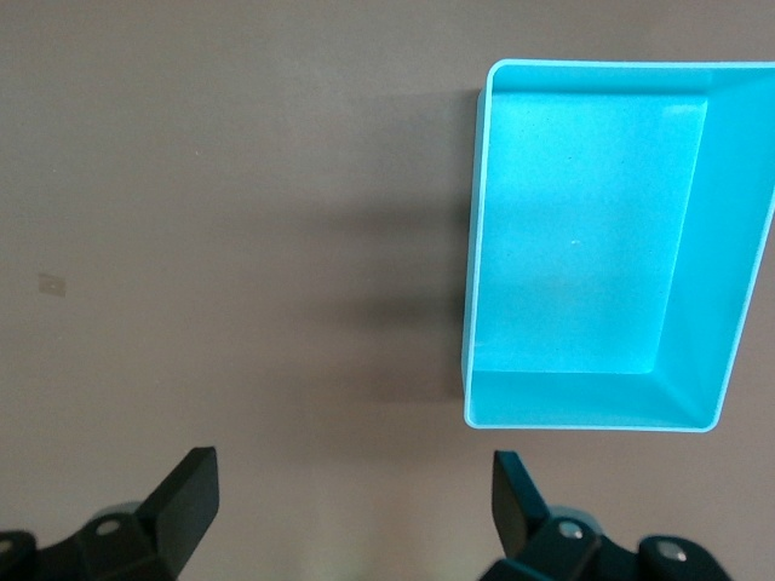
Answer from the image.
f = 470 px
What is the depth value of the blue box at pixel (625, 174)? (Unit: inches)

18.5 inches

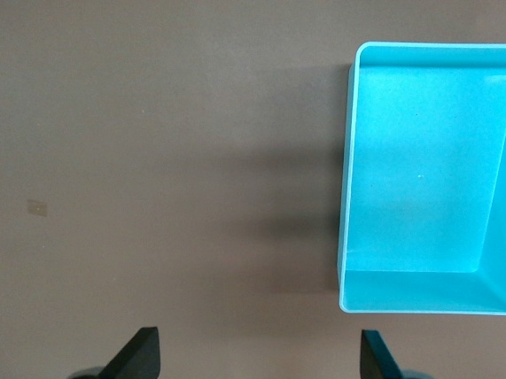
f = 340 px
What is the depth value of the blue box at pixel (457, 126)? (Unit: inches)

18.4 inches

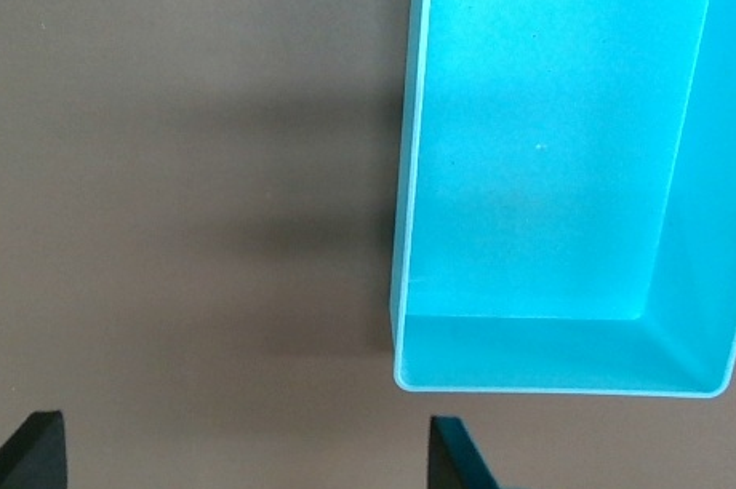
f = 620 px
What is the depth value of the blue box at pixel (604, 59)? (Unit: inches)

18.6 inches

